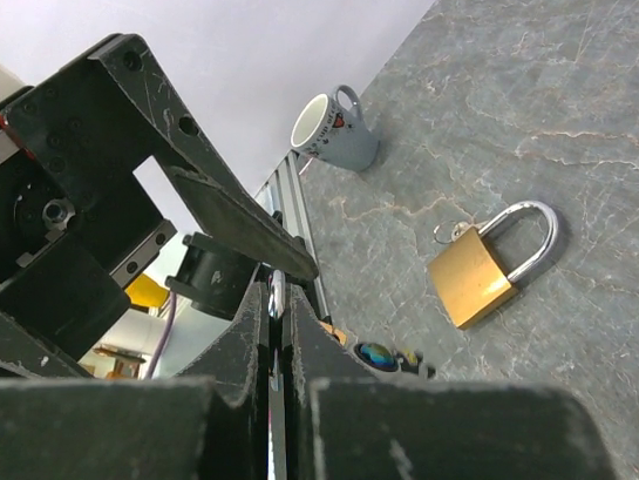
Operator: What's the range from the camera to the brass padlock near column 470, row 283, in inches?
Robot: 13.2
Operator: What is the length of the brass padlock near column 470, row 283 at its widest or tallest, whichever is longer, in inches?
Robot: 3.8
